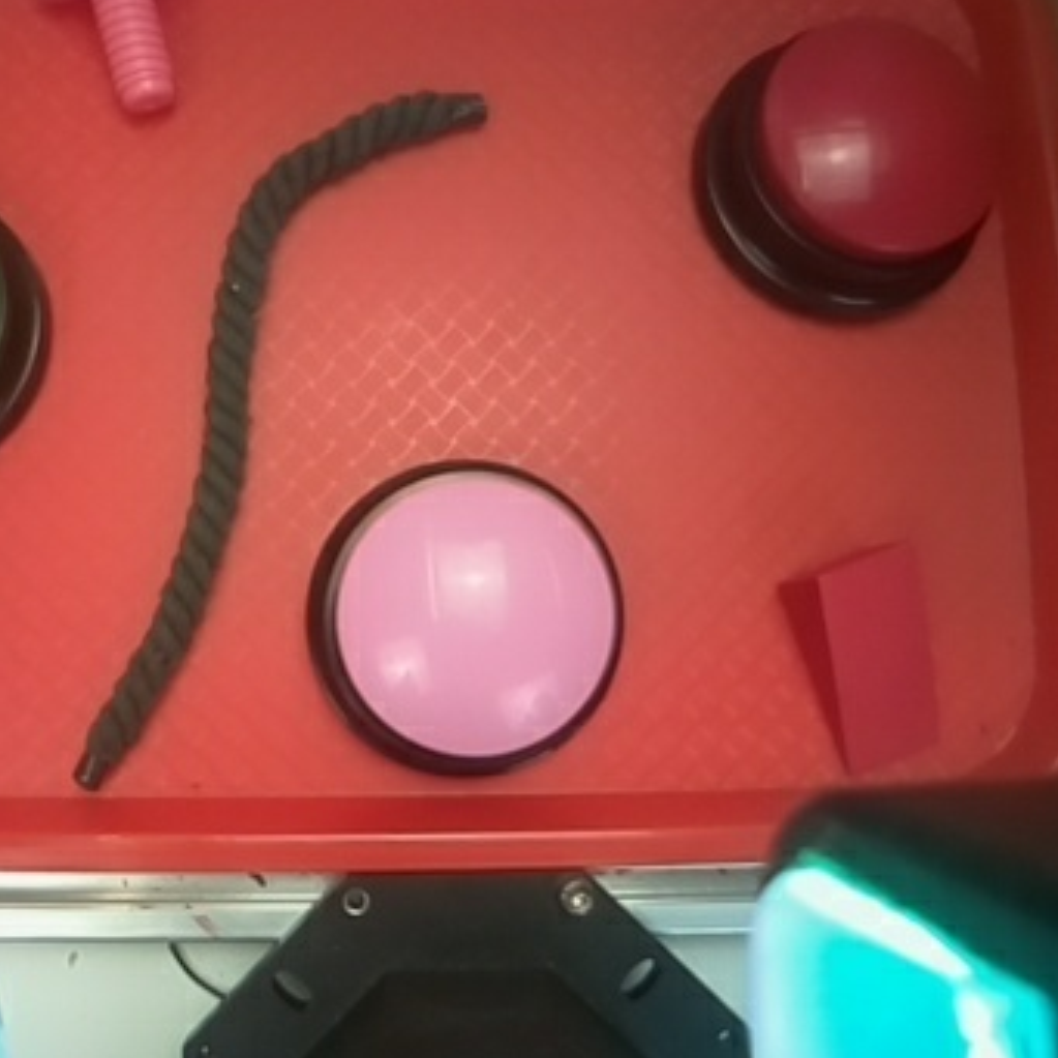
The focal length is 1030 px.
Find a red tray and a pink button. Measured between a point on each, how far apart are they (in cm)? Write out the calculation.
Red tray: at (376, 798), depth ≈ 28.9 cm
Pink button: at (466, 618), depth ≈ 25.9 cm
Difference in the image plane ≈ 5.6 cm
Depth difference = 28.9 - 25.9 = 3.0 cm
Straight-line distance = sqrt(difference in the image plane^2 + depth difference^2) = sqrt(5.6^2 + 3.0^2) = 6.4 cm
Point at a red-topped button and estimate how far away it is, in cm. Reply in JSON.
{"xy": [867, 153], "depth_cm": 27.1}
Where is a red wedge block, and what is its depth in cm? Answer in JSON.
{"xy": [867, 653], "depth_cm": 28.1}
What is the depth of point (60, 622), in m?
0.293
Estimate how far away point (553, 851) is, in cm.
27.9
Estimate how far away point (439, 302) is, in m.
0.301
